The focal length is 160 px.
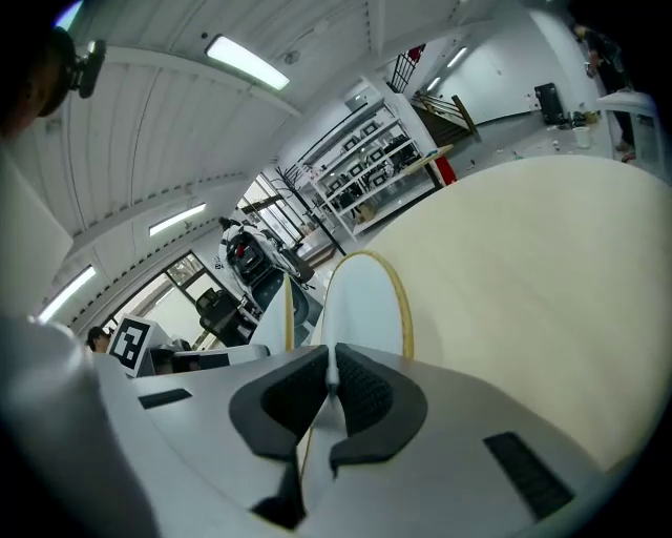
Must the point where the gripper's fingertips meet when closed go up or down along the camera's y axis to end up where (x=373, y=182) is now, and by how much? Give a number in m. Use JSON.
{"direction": "up", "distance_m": 1.618}

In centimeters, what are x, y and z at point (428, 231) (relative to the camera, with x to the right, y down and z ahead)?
(29.5, -10.6, 43.4)

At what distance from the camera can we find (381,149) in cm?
235.7

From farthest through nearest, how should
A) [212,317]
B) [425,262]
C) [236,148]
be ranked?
1. [236,148]
2. [212,317]
3. [425,262]

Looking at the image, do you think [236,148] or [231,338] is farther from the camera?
[236,148]

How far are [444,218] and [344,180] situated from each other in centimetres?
288.5

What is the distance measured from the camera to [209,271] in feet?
12.454

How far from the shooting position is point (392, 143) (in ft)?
7.543

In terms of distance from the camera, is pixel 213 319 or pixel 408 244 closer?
pixel 408 244

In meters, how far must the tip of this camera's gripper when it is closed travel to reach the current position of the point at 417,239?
0.456

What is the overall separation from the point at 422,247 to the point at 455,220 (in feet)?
0.440

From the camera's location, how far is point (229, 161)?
251.8cm

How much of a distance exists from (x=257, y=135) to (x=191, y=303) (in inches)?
164.24

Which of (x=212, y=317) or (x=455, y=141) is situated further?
(x=455, y=141)

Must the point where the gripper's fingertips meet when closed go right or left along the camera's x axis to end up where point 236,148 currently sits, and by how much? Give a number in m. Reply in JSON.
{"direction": "left", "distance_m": 1.795}

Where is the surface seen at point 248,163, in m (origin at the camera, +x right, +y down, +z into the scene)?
(-1.975, -2.439, 3.128)

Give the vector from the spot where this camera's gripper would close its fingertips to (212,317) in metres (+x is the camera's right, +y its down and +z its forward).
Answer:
(-1.205, 0.470, 1.252)

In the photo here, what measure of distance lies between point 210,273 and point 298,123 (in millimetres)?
4325

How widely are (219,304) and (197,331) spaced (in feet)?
9.801

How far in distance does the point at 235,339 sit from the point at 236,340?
0.018 m

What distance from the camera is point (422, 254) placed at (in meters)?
0.383

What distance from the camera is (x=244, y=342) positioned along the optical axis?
5.244 feet

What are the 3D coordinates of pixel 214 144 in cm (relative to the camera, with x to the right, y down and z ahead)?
(-186.1, -194.0, 180.9)

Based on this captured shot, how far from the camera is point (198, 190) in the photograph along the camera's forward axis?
2.296 m

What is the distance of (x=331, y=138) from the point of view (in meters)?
2.360

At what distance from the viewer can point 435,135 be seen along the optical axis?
3.682 meters

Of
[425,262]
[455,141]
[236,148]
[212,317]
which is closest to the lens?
[425,262]
